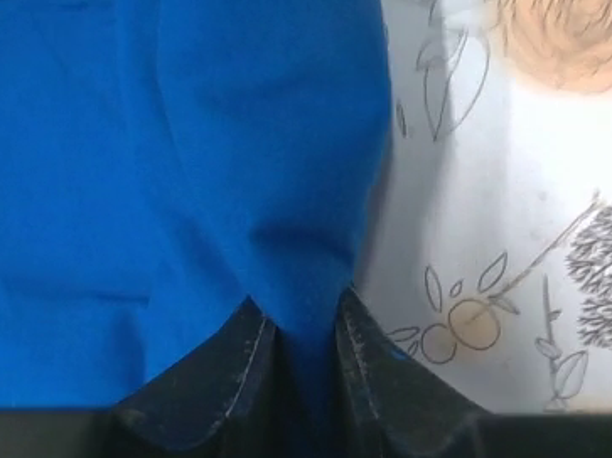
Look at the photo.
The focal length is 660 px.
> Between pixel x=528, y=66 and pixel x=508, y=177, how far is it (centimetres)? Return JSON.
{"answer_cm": 2.5}
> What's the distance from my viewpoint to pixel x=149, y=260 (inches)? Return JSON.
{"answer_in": 7.3}
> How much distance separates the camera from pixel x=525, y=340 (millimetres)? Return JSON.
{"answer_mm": 154}
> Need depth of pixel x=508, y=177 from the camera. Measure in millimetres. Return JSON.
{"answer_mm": 152}
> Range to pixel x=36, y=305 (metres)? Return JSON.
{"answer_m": 0.199}
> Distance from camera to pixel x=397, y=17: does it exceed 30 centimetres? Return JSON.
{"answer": false}
